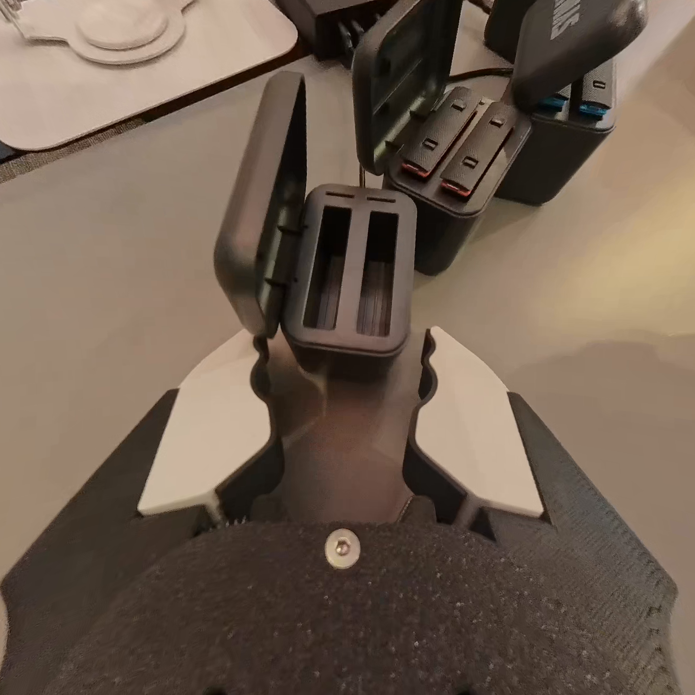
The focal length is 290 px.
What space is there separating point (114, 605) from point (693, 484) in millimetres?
220

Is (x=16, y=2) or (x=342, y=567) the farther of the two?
(x=16, y=2)

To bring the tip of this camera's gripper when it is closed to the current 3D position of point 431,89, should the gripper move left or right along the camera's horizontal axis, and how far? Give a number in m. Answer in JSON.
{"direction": "right", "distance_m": 0.044}

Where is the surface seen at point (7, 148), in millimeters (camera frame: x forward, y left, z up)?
(190, 222, 130)

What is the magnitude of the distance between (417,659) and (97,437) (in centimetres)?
16.1

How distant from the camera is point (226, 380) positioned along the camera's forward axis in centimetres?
9.1

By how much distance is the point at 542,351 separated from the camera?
157 millimetres

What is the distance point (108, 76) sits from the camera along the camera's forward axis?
21.0cm

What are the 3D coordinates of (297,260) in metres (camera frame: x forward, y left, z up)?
(0.115, 0.020, 0.034)

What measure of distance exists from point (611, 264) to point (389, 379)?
155mm

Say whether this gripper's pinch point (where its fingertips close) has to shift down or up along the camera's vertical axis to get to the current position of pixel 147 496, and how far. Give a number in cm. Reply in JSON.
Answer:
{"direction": "down", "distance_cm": 4.0}

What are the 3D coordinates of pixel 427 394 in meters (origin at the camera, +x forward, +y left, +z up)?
(0.100, -0.027, -0.016)

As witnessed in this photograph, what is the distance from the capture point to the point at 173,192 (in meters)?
0.185

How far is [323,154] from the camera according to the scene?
19.8cm

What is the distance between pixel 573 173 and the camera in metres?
0.163

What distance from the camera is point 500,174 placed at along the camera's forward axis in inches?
5.10

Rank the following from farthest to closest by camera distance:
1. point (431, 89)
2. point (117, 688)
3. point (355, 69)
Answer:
point (431, 89)
point (355, 69)
point (117, 688)

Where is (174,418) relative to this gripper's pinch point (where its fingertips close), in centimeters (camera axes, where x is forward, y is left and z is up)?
(-6.7, 4.5, -2.8)

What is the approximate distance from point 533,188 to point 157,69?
0.907 feet

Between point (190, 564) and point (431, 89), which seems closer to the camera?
point (190, 564)

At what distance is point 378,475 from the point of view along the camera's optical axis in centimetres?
13.6

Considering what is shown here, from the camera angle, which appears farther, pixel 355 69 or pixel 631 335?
pixel 631 335

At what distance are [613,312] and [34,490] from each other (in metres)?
0.304

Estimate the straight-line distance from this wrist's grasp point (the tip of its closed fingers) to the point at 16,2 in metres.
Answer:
0.335

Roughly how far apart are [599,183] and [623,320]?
101 mm

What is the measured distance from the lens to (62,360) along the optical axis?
0.149m

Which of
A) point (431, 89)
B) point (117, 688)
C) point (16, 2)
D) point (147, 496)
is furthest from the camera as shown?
point (16, 2)
